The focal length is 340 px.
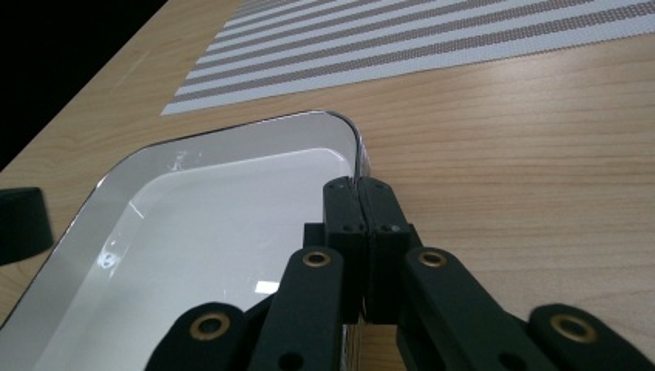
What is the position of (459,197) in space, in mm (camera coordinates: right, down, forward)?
(55, 5, 139)

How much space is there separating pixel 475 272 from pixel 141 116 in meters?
0.291

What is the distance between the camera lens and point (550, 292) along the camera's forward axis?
0.352 feet

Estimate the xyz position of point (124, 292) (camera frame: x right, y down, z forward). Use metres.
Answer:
(-0.100, 0.053, 0.165)

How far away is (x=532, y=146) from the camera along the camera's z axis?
142 mm

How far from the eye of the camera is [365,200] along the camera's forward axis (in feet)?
0.294

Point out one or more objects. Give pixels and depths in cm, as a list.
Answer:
- tray (232,132): 18.4 cm

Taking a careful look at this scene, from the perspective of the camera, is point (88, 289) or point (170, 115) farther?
point (170, 115)

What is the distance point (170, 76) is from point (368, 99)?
0.223 meters

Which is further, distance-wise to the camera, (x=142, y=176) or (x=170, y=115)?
(x=170, y=115)

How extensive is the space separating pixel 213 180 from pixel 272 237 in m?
0.063

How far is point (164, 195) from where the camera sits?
19.9cm

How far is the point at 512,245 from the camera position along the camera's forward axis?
0.120 m

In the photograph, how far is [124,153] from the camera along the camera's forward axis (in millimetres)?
262

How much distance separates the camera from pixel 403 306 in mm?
74

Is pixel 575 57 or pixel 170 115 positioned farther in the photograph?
pixel 170 115

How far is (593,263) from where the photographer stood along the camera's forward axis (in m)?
0.108

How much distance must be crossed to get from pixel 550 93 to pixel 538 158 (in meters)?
0.040
